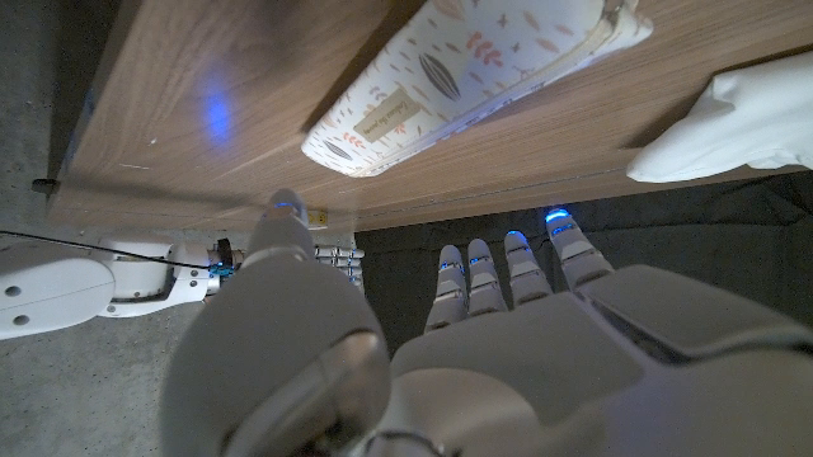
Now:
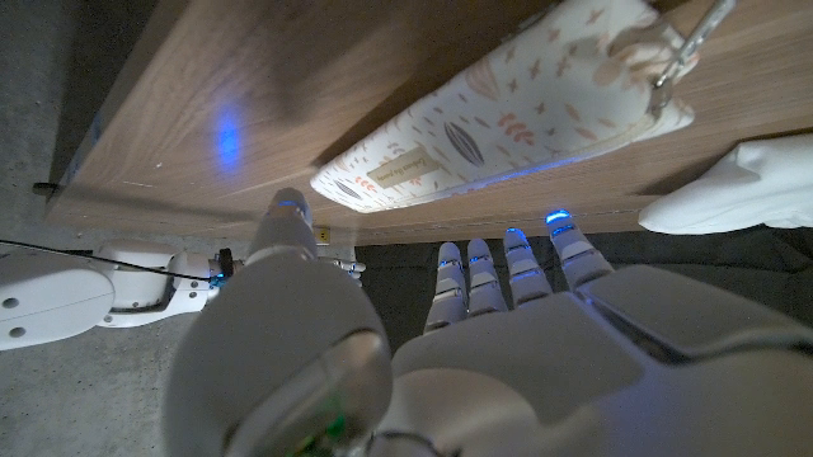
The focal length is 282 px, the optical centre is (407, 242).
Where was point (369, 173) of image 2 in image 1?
[355, 127]
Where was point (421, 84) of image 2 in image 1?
[396, 23]
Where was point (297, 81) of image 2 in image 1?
[278, 28]
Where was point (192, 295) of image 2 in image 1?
[193, 283]
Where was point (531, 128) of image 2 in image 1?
[497, 46]
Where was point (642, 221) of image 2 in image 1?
[630, 172]
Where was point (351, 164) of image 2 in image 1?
[337, 118]
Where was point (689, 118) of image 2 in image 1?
[647, 29]
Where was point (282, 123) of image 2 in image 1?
[268, 81]
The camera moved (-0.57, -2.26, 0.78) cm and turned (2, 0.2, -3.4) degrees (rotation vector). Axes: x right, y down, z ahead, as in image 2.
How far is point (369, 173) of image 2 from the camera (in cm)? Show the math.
Match in image 1: (355, 127)
Lens distortion: small, but non-square pixels can throw off triangulation
Estimated depth ≈ 16.0 cm
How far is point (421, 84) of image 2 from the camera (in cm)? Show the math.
Match in image 1: (396, 23)
Lens distortion: small, but non-square pixels can throw off triangulation
Estimated depth ≈ 11.7 cm
